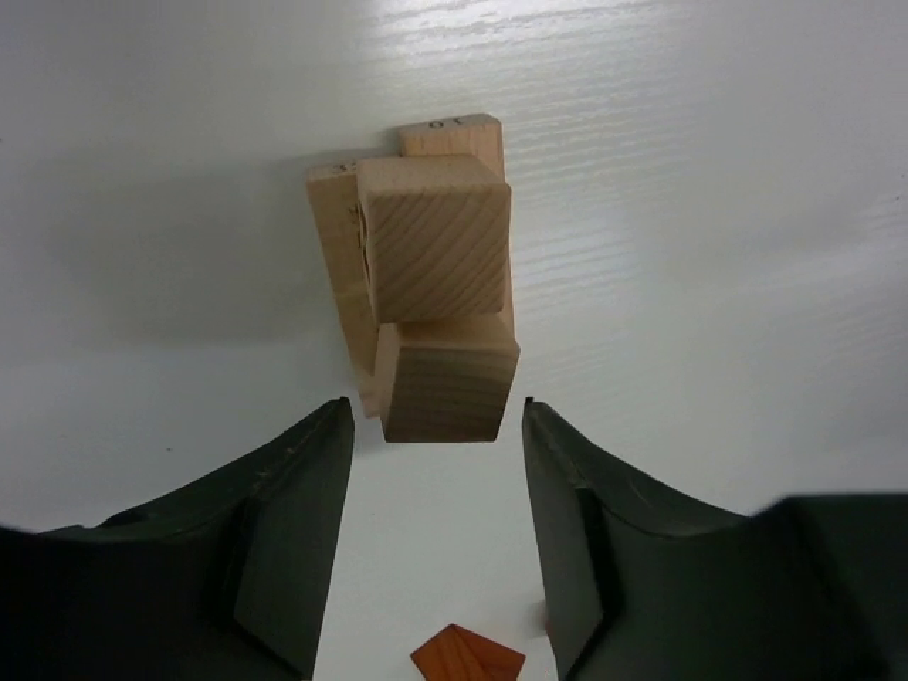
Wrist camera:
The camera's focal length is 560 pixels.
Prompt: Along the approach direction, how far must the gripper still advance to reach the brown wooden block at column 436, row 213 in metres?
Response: 0.011 metres forward.

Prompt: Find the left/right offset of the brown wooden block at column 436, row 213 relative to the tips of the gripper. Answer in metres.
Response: Roughly 0.002 metres right for the brown wooden block at column 436, row 213.

